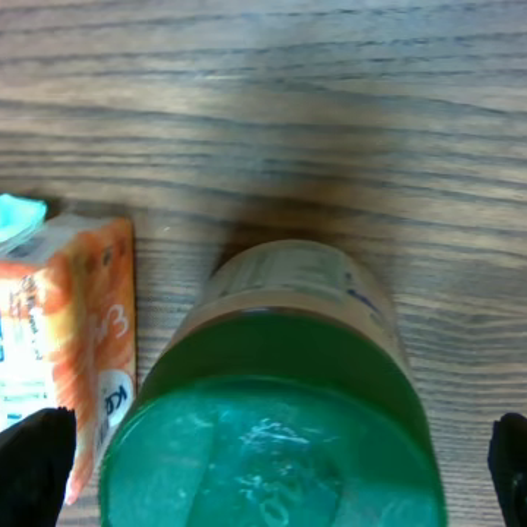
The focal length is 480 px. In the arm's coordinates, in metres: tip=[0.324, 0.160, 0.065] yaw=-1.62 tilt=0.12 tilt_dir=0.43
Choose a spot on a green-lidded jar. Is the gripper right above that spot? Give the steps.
Green-lidded jar: at (270, 438)
Going straight down, the gripper lands at: (283, 435)
Gap right in the image ≈ -0.001 m
Gap up in the image ≈ 0.011 m
Image right, in the arm's axes = (cos(yaw), sin(yaw)) = (cos(-1.62), sin(-1.62)) = (-0.049, -0.999)
Image up, in the arm's axes = (-sin(yaw), cos(yaw)) = (0.999, -0.049)
Move = gap right × image right + gap up × image up = -0.001 × (-0.049, -0.999) + 0.011 × (0.999, -0.049) = (0.011, 0.000) m
Goal = tip + move = (0.324, 0.160) + (0.011, 0.000) = (0.335, 0.160) m
Distance to move = √(0.011² + 0.000²) = 0.011 m
Lined up (within 0.02 m)? 0.011 < 0.02, so yes
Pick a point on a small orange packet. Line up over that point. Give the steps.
Small orange packet: at (51, 284)
Going straight down, the gripper lands at: (283, 435)
Gap right in the image ≈ -0.058 m
Gap up in the image ≈ 0.020 m
Image right, in the arm's axes = (cos(yaw), sin(yaw)) = (cos(-1.62), sin(-1.62)) = (-0.049, -0.999)
Image up, in the arm's axes = (-sin(yaw), cos(yaw)) = (0.999, -0.049)
Move = gap right × image right + gap up × image up = -0.058 × (-0.049, -0.999) + 0.020 × (0.999, -0.049) = (0.023, 0.057) m
Goal = tip + move = (0.324, 0.160) + (0.023, 0.057) = (0.347, 0.217) m
Distance to move = √(0.023² + 0.057²) = 0.061 m
Lined up before the move (within 0.02 m)? 0.061 ≥ 0.02, so no
